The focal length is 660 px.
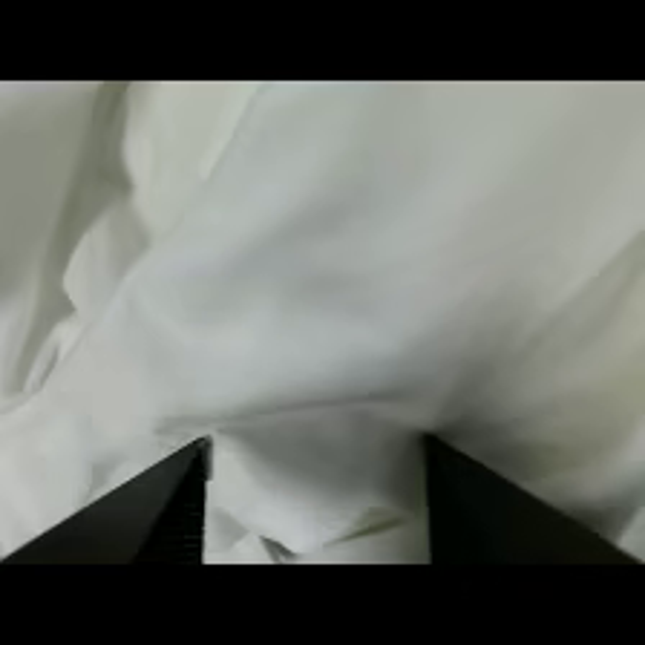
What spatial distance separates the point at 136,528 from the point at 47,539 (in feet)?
0.050

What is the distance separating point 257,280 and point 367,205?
0.034 metres

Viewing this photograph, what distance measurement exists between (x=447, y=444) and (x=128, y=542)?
0.079 meters

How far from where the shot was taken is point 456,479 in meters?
0.137

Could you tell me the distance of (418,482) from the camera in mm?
152

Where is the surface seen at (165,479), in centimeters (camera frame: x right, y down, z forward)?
(-2.4, 2.6, 13.9)

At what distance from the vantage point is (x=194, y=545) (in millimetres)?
153

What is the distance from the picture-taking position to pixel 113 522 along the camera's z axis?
0.387 ft

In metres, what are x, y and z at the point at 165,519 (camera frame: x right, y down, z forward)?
(-0.023, 0.032, 0.132)

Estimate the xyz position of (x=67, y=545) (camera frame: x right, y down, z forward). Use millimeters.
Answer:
(-35, 31, 110)

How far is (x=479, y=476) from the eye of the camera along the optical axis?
136mm

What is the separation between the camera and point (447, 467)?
14.3cm

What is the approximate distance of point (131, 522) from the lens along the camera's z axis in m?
0.119

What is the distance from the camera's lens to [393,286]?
0.134 m

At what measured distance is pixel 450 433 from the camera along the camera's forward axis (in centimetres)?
14.8
